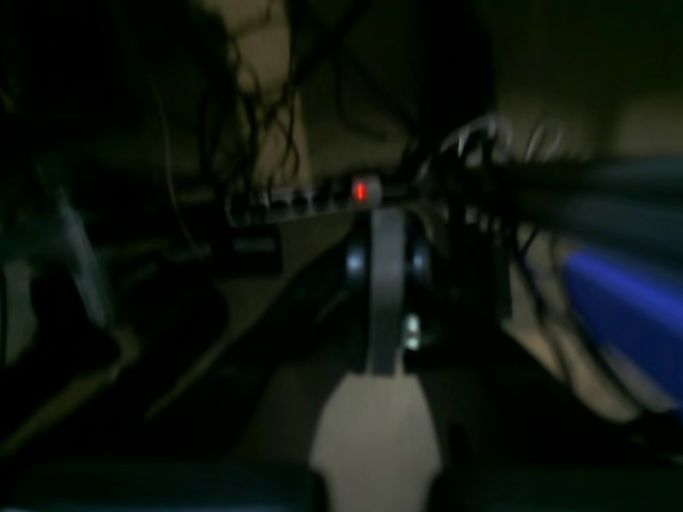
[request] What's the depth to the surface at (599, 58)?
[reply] 60.5 centimeters.
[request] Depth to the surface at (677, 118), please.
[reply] 60.6 centimeters.
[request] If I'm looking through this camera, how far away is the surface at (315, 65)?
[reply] 64.7 centimeters.
